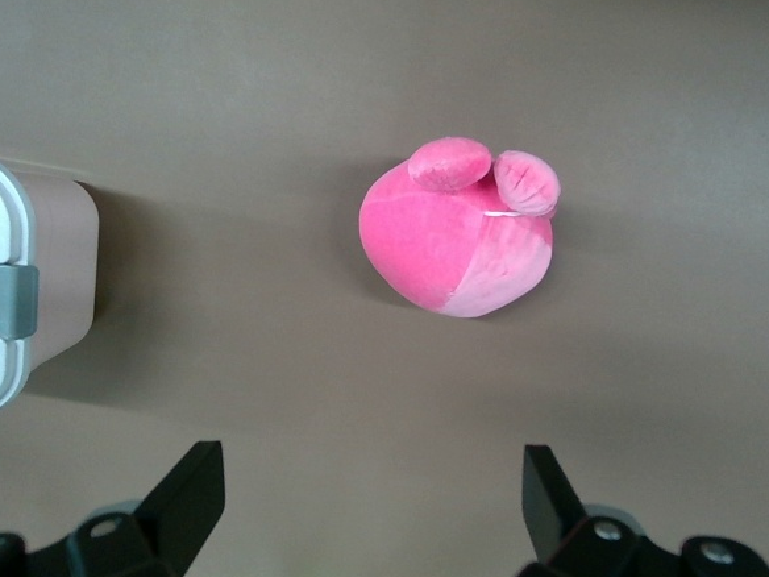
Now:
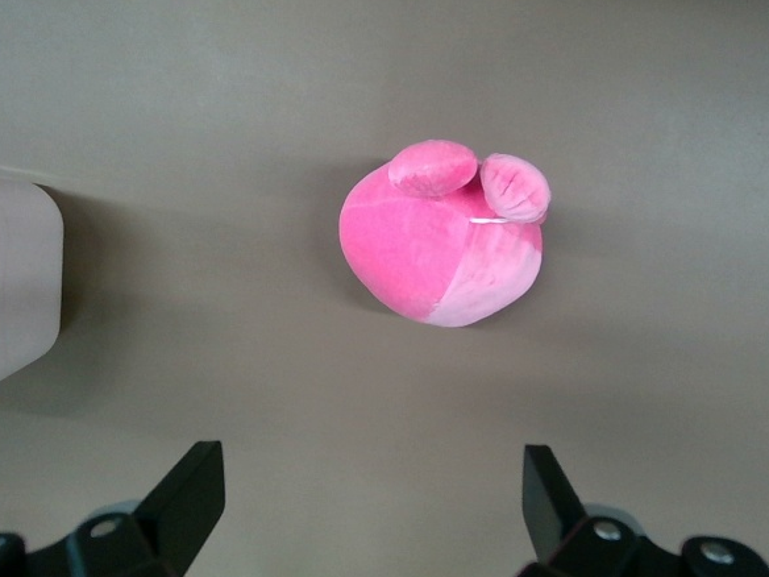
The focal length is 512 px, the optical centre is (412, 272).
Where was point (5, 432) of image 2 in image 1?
[41, 416]
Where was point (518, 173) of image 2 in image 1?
[529, 168]
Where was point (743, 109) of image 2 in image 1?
[748, 111]
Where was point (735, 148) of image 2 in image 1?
[740, 148]
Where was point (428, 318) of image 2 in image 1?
[443, 308]
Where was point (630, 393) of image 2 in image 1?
[637, 386]
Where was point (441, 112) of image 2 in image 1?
[457, 114]
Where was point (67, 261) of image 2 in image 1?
[102, 254]
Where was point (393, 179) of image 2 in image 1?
[412, 174]
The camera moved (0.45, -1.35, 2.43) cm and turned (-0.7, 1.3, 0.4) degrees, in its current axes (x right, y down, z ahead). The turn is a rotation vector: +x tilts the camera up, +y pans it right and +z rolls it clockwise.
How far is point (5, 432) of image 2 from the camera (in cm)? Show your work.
Same point in image 1: (41, 416)
Lens distortion: small
Without the rotation = (41, 416) rotated by (0.7, -1.3, -0.4) degrees = (25, 414)
Parallax in x = 25 - 5 = 20 px
Pixels from centre = 25 - 412 = -387 px
Depth = (focal length * move right - pixels from centre * move ahead) / parallax = (512 * 0.45 - (-387) * 2.43) / 20 = (230.4 - (-940.41)) / 20 = 1170.81 / 20 = 58.5 cm
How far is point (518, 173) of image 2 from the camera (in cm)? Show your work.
Same point in image 1: (529, 168)
Lens distortion: small
Without the rotation = (529, 168) rotated by (0.7, -1.3, -0.4) degrees = (516, 161)
Parallax in y = 161 - 173 = -12 px
Pixels from centre = 161 - 272 = -111 px
Depth = (focal length * move down - pixels from centre * move ahead) / parallax = (512 * (-1.35) - (-111) * 2.43) / (-12) = (-691.2 - (-269.73)) / (-12) = -421.47 / (-12) = 35.1 cm
